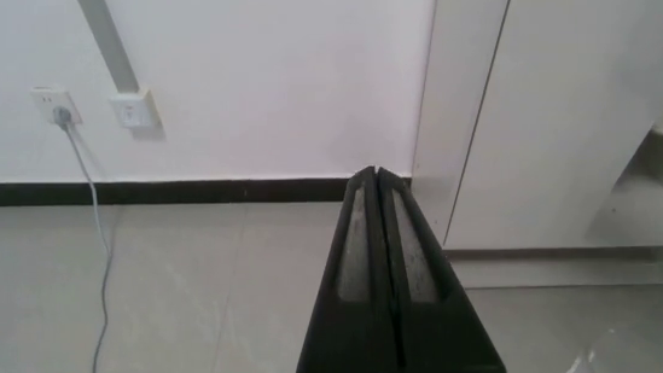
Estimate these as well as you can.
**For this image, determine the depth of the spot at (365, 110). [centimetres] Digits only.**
89.7

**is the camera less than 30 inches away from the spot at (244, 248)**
no

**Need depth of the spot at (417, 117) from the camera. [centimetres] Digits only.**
91.1

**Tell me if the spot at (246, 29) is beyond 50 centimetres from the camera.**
yes

